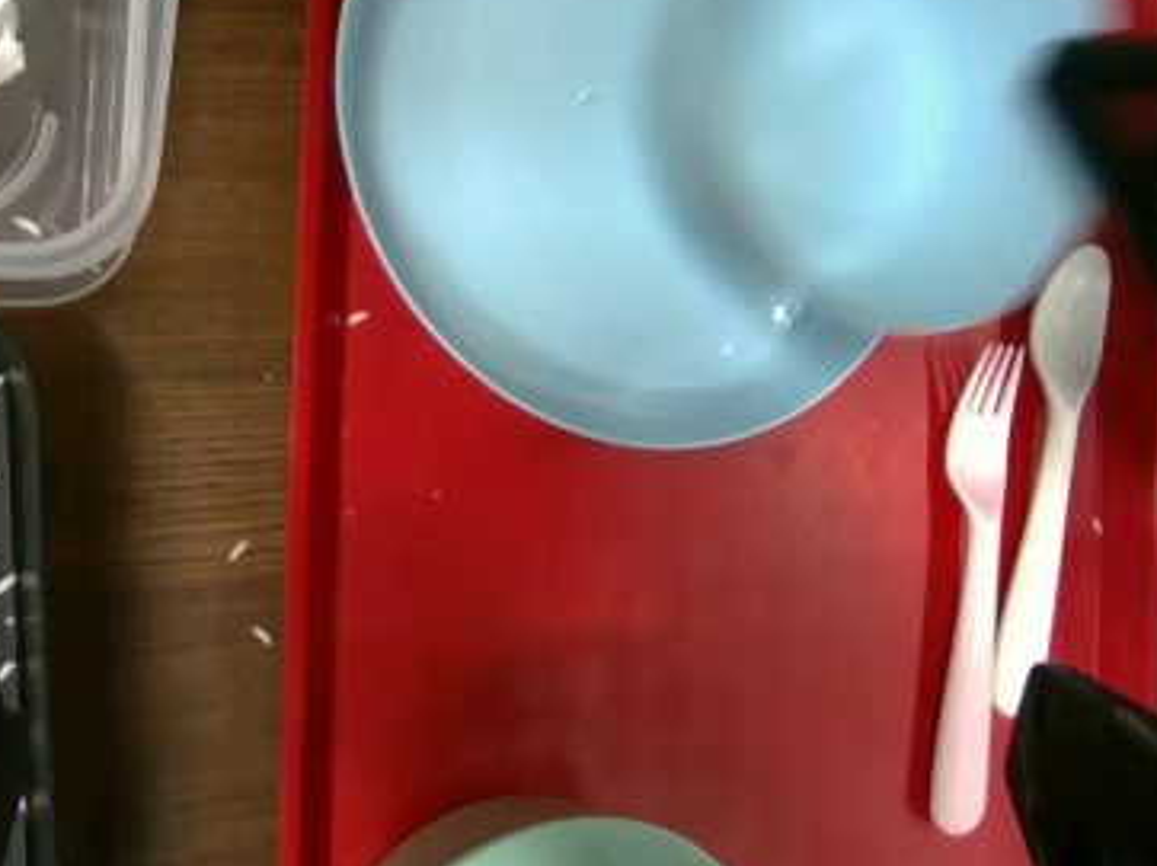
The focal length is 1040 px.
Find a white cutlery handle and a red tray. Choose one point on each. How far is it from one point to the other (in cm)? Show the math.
White cutlery handle: pixel (1037, 570), depth ≈ 34.0 cm
Red tray: pixel (618, 631), depth ≈ 29.7 cm
Offset across the image ≈ 14.3 cm
Depth offset = 34.0 - 29.7 = 4.3 cm
Straight-line distance = √(offset across the image² + depth offset²) = √(14.3² + 4.3²) = 14.9 cm
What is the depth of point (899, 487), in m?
0.33
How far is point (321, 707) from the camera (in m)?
0.27
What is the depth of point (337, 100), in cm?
25.2
